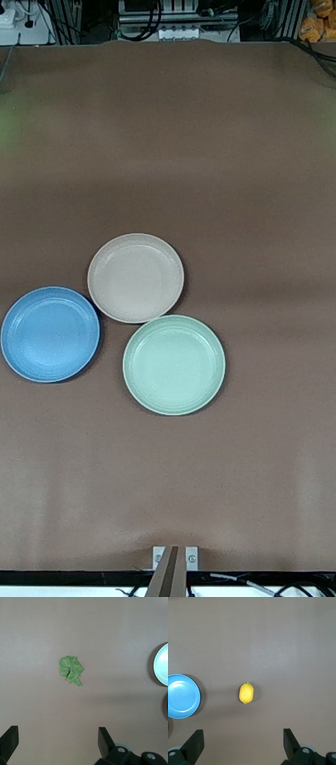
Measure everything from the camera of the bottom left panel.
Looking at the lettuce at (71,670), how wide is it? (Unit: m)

The estimated width of the lettuce at (71,670) is 0.108 metres.

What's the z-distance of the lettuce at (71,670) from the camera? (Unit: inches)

The estimated depth of the lettuce at (71,670) from the camera is 23.7 inches.

